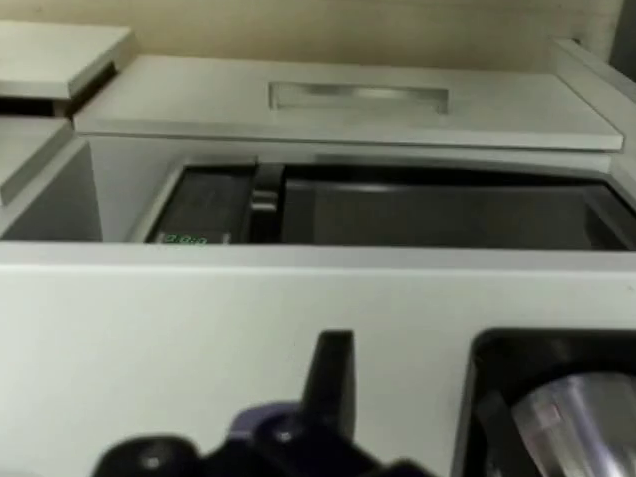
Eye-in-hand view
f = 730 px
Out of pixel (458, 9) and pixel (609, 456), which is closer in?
Pixel (609, 456) is nearer the lens.
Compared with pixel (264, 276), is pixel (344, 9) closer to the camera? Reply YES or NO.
NO
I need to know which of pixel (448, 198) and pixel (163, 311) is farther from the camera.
pixel (448, 198)
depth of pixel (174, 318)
I'd estimate 555 mm.
